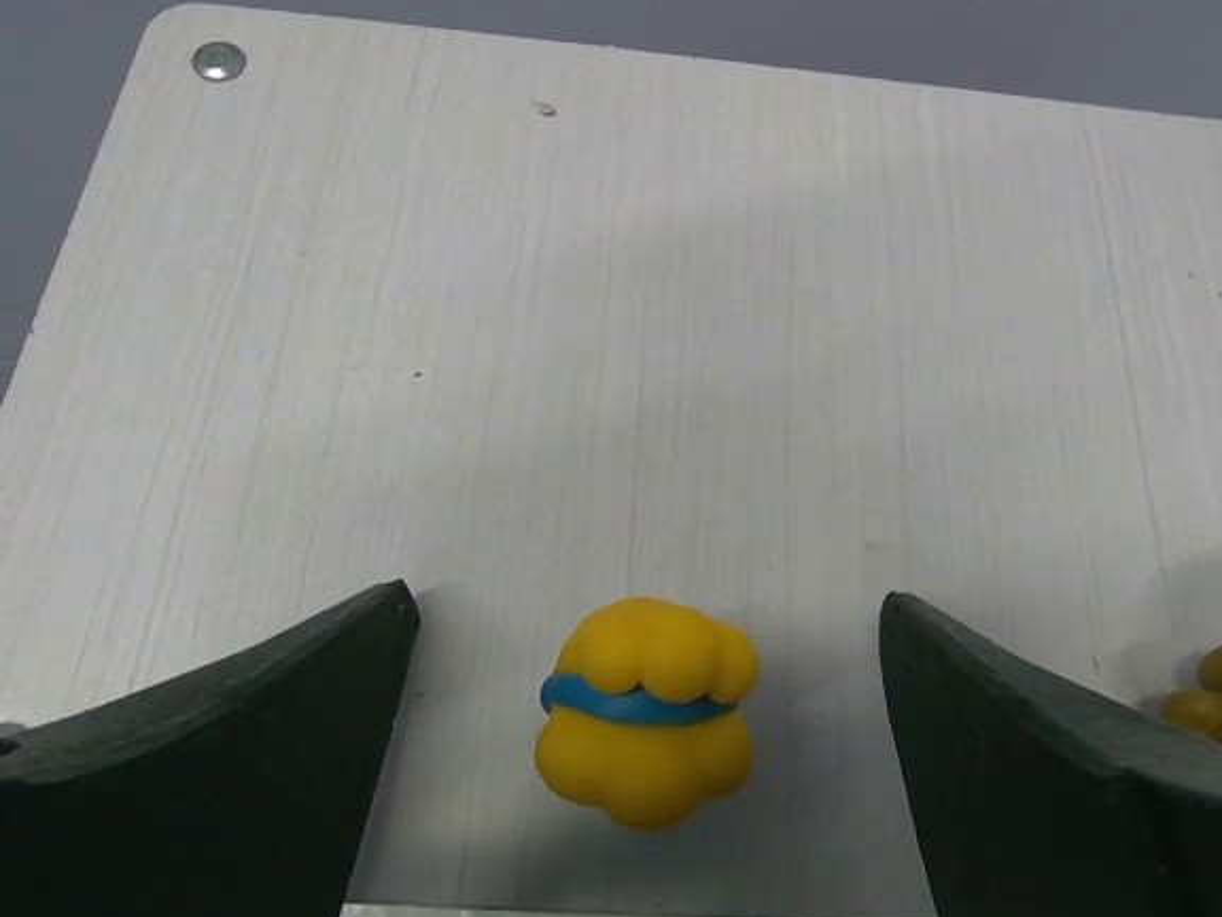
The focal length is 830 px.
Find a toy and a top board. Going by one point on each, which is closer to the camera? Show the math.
Toy: at (643, 737), depth ≈ 12.0 cm
Top board: at (535, 332), depth ≈ 18.1 cm
Depths: 12.0 < 18.1
Closer to the camera: toy
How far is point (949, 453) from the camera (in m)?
0.180
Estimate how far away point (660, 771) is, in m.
0.118
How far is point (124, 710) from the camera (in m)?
0.089
